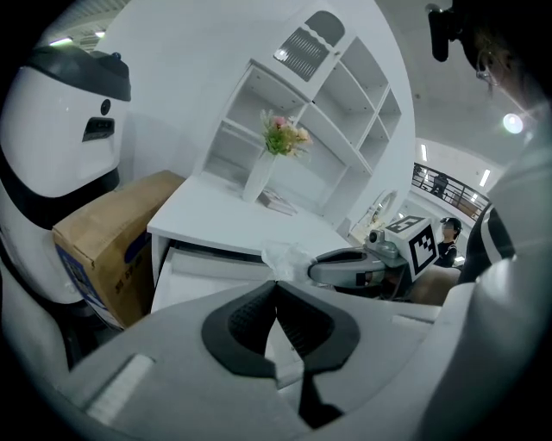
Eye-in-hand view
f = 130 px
What's the range from the camera to the drawer located at x=203, y=278?
That's 353 millimetres.
Camera-to-surface at x=383, y=244 range?
Around 165 millimetres.
What's the distance between the drawer located at x=203, y=278 and the surface at x=290, y=238?
About 312 millimetres apart.
